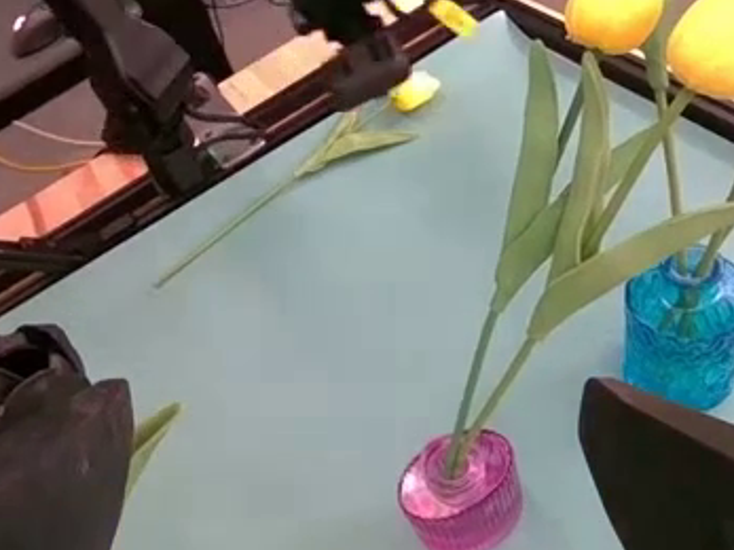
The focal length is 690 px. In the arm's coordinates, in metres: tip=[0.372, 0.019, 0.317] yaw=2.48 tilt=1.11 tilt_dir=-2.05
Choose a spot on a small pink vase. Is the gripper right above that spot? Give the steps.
Small pink vase: pixel (460, 496)
Spot straight below the gripper: below the picture
Offset right in the picture: about -0.018 m
Offset up in the picture: about 0.098 m
Picture right, in the arm's axes = (cos(yaw), sin(yaw)) = (cos(2.48), sin(2.48)) = (-0.789, 0.614)
Picture up, in the arm's axes = (-sin(yaw), cos(yaw)) = (-0.614, -0.789)
Move = offset right * picture right + offset up * picture up = -0.018 * (-0.789, 0.614) + 0.098 * (-0.614, -0.789) = (-0.046, -0.088) m
Goal = tip + move = (0.372, 0.019) + (-0.046, -0.088) = (0.326, -0.069) m
Length of the move = sqrt((-0.046)^2 + (-0.088)^2) = 0.099 m
Lined up (within 0.02 m)? 0.099 >= 0.02, so no
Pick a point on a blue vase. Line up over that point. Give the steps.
Blue vase: pixel (690, 333)
Spot straight below the gripper: below the picture
Offset right in the picture: about 0.117 m
Offset up in the picture: about 0.167 m
Picture right, in the arm's axes = (cos(yaw), sin(yaw)) = (cos(2.48), sin(2.48)) = (-0.789, 0.614)
Picture up, in the arm's axes = (-sin(yaw), cos(yaw)) = (-0.614, -0.789)
Move = offset right * picture right + offset up * picture up = 0.117 * (-0.789, 0.614) + 0.167 * (-0.614, -0.789) = (-0.195, -0.060) m
Goal = tip + move = (0.372, 0.019) + (-0.195, -0.060) = (0.177, -0.041) m
Length of the move = sqrt((-0.195)^2 + (-0.060)^2) = 0.204 m
Lined up before moving (within 0.02 m)? 0.204 >= 0.02, so no
